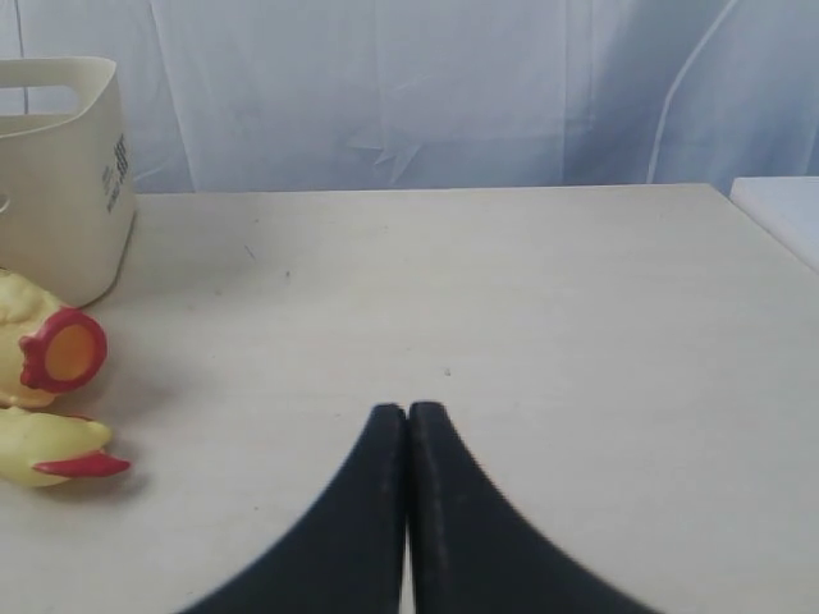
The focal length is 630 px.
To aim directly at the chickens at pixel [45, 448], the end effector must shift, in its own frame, down.
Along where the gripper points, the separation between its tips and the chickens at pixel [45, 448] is 7 in.
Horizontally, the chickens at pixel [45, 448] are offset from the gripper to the left.
